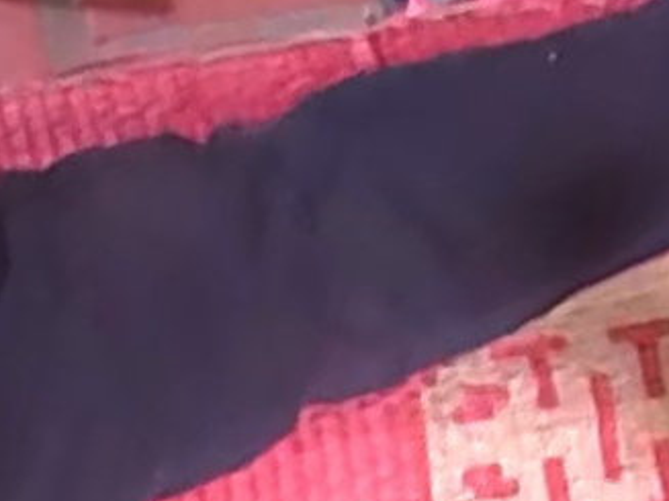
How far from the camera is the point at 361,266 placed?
1.742ft

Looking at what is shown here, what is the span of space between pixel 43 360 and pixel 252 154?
0.114 metres

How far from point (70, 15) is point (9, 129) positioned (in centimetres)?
6.5

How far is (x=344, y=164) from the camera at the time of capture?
538mm

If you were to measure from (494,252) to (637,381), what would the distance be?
0.338 ft

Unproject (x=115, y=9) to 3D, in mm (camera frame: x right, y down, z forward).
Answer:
(-96, -106, 666)

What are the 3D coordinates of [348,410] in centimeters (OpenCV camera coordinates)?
(0.5, 6.3, 60.4)

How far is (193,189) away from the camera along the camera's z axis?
508 millimetres

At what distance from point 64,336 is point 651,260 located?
0.265m

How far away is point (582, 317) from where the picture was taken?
0.635 m

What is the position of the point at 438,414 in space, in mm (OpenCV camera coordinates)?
(40, 64, 608)

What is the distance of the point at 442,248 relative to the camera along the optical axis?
21.63 inches

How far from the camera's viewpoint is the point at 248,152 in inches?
21.32

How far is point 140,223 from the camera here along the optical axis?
48.9 centimetres

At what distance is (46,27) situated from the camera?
2.177 ft

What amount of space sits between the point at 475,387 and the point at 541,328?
3.7cm

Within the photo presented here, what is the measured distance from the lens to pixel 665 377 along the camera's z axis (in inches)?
24.68
